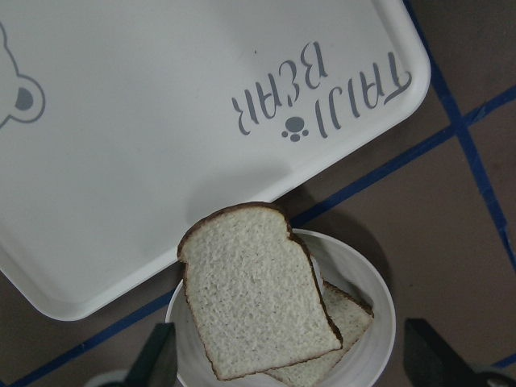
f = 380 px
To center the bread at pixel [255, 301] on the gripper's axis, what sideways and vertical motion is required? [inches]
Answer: 0.6 inches left and 1.6 inches down
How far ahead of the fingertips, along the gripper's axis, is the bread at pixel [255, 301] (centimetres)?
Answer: 12.7 centimetres
